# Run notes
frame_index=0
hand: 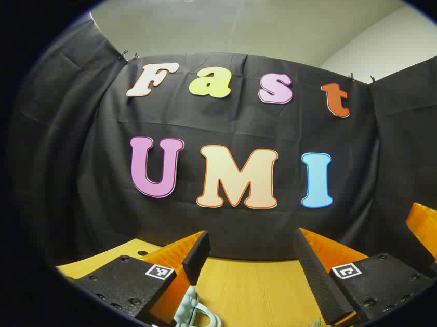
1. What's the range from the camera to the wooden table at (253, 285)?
The depth is 45.0 centimetres.
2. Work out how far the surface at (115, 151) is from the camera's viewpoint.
Looks like 76.7 centimetres.
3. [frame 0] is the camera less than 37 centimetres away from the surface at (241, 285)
nope
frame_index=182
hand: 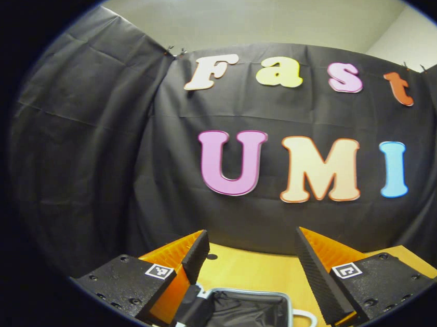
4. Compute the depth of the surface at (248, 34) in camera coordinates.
95.6 centimetres.
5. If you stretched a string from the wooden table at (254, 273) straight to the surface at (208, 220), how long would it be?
Approximately 34.0 centimetres.
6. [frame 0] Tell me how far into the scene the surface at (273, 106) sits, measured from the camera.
Roughly 68.6 centimetres.
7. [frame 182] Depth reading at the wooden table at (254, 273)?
About 48.5 centimetres from the camera.
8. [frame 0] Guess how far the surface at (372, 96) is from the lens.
63.7 centimetres, roughly.
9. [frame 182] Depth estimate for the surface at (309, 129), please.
Looks like 56.6 centimetres.
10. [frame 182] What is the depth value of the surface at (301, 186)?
Around 56.4 centimetres.
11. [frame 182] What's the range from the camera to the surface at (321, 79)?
Around 55.0 centimetres.
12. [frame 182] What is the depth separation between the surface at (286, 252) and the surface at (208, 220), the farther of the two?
About 15.8 centimetres.
